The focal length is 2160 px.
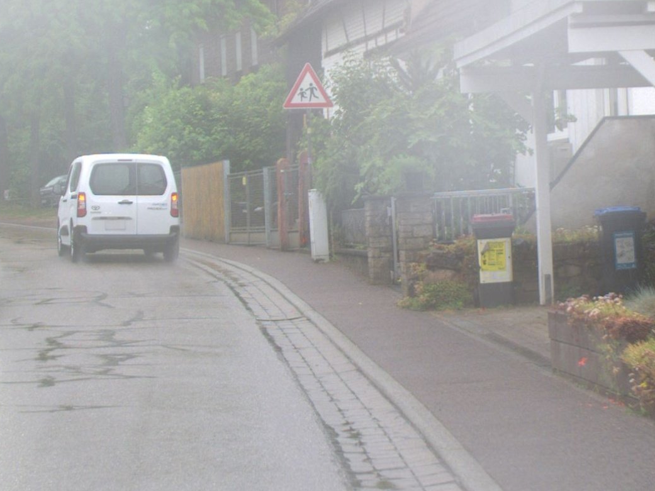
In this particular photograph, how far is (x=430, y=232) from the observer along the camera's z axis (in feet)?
74.7

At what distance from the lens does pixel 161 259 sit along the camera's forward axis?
3491cm

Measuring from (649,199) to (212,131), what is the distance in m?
29.3

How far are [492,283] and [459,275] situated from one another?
36 cm

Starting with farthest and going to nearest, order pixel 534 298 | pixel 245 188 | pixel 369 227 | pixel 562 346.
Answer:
1. pixel 245 188
2. pixel 369 227
3. pixel 534 298
4. pixel 562 346

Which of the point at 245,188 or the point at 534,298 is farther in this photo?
the point at 245,188

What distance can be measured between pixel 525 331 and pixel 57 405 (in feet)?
19.8

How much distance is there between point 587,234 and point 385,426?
9.96m

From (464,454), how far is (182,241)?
23.8 metres

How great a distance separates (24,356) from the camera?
17834 millimetres

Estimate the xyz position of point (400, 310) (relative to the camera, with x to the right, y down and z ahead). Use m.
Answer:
(0.75, 0.66, 22.33)

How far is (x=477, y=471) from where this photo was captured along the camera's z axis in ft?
35.3

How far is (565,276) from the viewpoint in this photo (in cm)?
2124

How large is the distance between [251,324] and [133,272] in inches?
393

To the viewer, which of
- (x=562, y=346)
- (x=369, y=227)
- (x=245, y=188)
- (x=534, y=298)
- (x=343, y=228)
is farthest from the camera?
(x=245, y=188)

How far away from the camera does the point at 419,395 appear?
46.8 ft

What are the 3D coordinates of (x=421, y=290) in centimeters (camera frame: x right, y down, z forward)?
(100, 48, 2297)

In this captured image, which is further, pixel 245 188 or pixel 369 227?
pixel 245 188

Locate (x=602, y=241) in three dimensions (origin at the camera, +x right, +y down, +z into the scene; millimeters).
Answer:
(2814, -42, 22151)

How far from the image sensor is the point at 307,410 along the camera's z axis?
13.8m

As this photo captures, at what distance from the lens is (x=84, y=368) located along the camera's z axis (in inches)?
647

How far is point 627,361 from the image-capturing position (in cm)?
1290
